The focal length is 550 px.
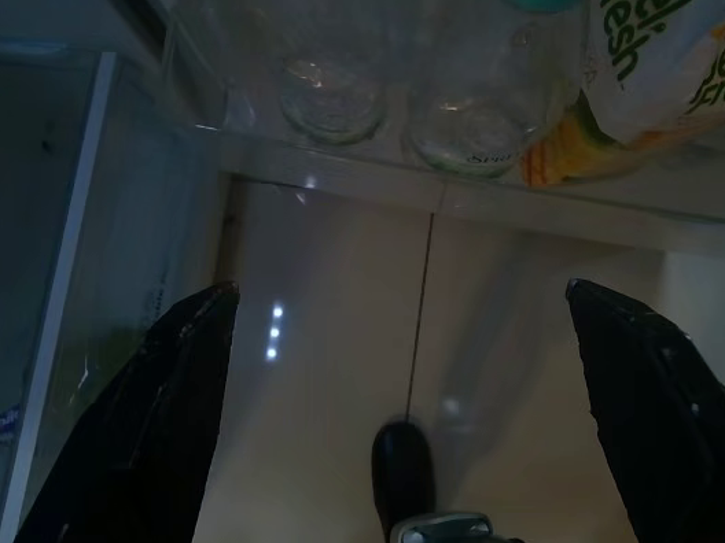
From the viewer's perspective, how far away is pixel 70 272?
0.370 meters

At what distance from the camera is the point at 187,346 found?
83 mm

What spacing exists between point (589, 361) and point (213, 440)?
6.8cm

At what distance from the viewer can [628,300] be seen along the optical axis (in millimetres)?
93

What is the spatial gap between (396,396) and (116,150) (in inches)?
16.07

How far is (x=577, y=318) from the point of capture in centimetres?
10.8

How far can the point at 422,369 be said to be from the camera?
655mm

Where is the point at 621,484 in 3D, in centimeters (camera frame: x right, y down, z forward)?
(4.1, 3.4, 8.8)

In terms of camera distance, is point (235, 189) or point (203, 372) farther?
point (235, 189)

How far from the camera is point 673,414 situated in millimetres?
74

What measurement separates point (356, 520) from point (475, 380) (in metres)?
0.209

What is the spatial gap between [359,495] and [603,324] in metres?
0.601

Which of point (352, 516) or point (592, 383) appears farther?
point (352, 516)

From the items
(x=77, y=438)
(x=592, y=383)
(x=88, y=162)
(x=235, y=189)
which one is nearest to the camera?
(x=77, y=438)

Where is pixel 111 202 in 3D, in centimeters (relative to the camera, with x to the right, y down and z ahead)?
(-18.6, -5.2, 41.1)

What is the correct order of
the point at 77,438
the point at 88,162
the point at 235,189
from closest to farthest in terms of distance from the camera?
1. the point at 77,438
2. the point at 88,162
3. the point at 235,189

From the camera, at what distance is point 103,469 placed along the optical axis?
0.067m

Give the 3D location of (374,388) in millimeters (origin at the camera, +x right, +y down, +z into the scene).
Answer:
(14, 137, 652)

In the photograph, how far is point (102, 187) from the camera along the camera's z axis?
393mm

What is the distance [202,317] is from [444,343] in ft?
1.923

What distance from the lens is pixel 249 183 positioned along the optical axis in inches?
25.00

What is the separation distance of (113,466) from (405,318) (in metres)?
0.599

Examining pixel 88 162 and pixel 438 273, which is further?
pixel 438 273
